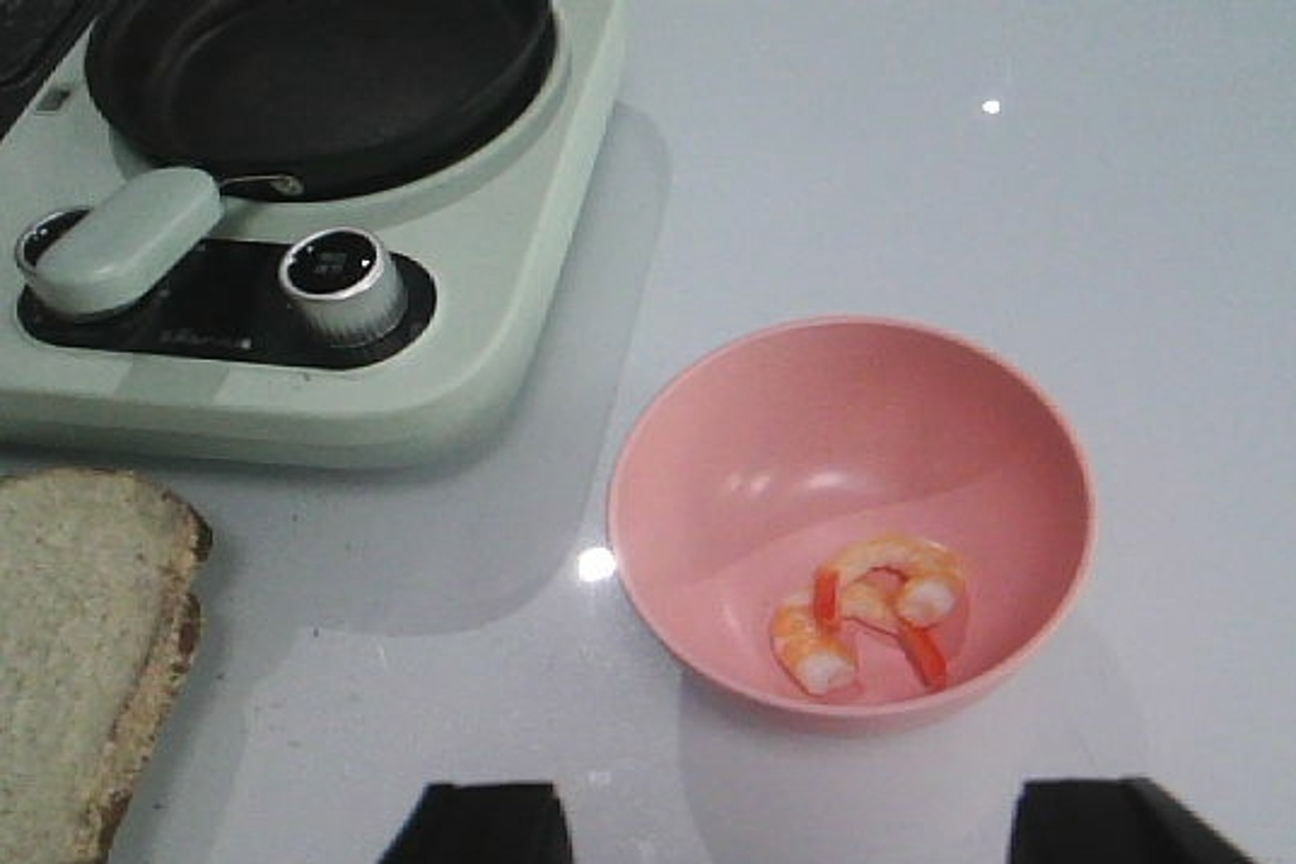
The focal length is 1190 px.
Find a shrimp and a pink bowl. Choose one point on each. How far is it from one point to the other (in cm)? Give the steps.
Shrimp: at (814, 657), depth ~ 35.2 cm
Pink bowl: at (814, 435), depth ~ 37.5 cm
Difference across the image ~ 6.8 cm
Depth difference = 37.5 - 35.2 = 2.3 cm
Total distance = sqrt(difference across the image**2 + depth difference**2) = sqrt(6.8**2 + 2.3**2) = 7.2 cm
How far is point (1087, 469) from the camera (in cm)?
32.7
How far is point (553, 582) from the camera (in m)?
0.387
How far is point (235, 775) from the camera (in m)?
0.355
